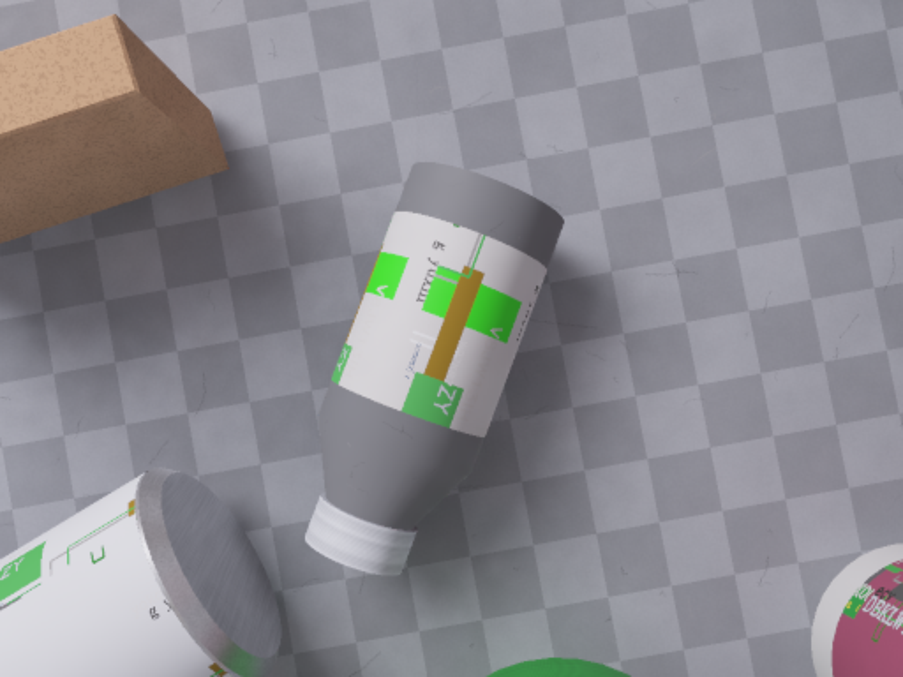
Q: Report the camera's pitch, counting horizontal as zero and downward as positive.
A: 88 degrees
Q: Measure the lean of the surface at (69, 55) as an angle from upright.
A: 90 degrees
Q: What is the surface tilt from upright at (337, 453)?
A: 43 degrees
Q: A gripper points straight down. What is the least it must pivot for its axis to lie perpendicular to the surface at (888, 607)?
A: 90 degrees
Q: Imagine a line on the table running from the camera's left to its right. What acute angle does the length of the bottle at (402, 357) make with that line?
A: 69 degrees
